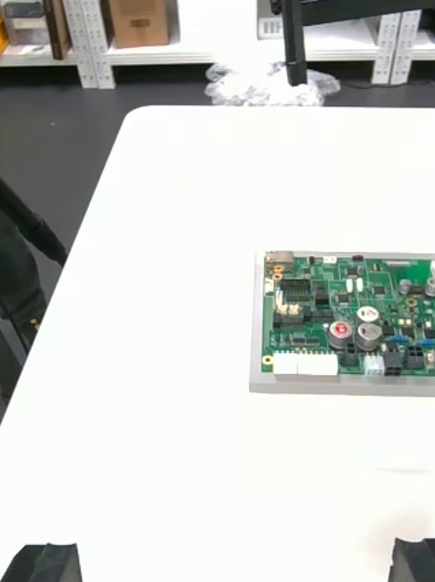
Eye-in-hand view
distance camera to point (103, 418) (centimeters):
58.5
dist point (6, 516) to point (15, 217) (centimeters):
75.1
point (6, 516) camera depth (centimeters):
50.8
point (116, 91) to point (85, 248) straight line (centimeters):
224.1
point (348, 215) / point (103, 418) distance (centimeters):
47.6
